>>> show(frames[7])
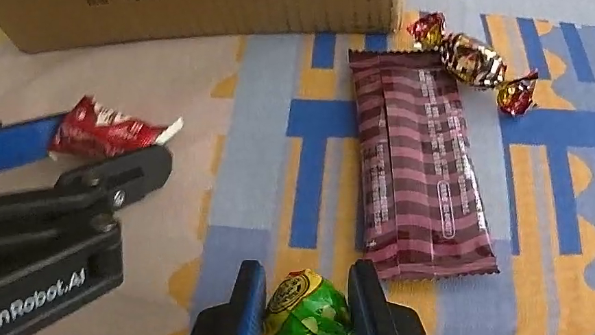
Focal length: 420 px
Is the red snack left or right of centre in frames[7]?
left
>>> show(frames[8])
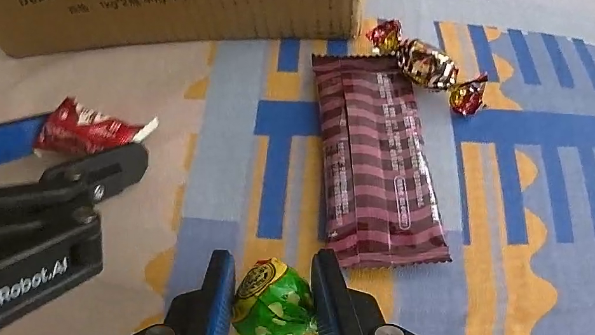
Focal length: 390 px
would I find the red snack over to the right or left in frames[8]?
left
